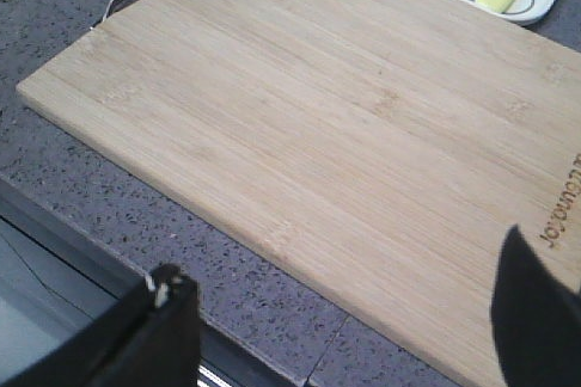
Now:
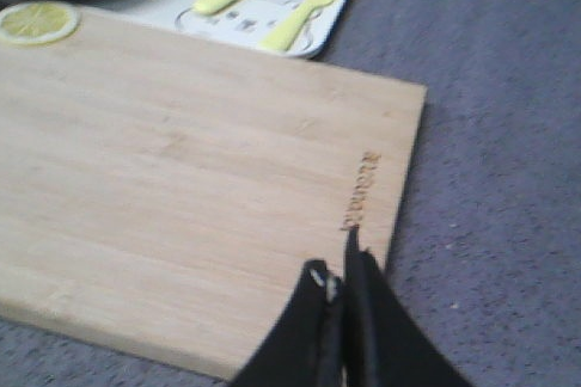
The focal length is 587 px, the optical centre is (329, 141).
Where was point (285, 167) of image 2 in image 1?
[492, 152]
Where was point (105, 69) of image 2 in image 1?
[329, 5]
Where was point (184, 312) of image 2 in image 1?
[383, 281]
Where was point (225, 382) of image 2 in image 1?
[408, 354]
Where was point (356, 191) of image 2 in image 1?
[563, 197]
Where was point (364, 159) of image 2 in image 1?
[576, 161]
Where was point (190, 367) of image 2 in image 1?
[381, 332]
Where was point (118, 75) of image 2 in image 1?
[341, 14]
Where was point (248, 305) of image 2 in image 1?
[441, 290]
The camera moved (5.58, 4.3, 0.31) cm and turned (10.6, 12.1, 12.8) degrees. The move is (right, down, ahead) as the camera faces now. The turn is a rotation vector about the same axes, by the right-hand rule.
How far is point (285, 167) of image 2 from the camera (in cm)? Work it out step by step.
Same point in image 1: (492, 152)
Lens distortion: small
With the camera's turn undone = (492, 152) rotated by (-10.6, -12.1, -12.8) degrees = (377, 237)
Parallax in x = 377 - 285 = 92 px
Pixels from centre = 377 - 329 = 48 px
Depth = (focal length × move right - pixels from centre × move ahead) / parallax = (587 × 5.58 - 48 × 0.31) / 92 = (3275.46 - 14.88) / 92 = 3260.58 / 92 = 35.4 cm
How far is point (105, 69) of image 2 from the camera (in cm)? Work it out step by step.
Same point in image 1: (329, 5)
Lens distortion: small
With the camera's turn undone = (329, 5) rotated by (-10.6, -12.1, -12.8) degrees = (187, 131)
Parallax in x = 187 - 105 = 82 px
Pixels from centre = 187 - 329 = -142 px
Depth = (focal length × move right - pixels from centre × move ahead) / parallax = (587 × 5.58 - (-142) × 0.31) / 82 = (3275.46 - (-44.02)) / 82 = 3319.48 / 82 = 40.5 cm
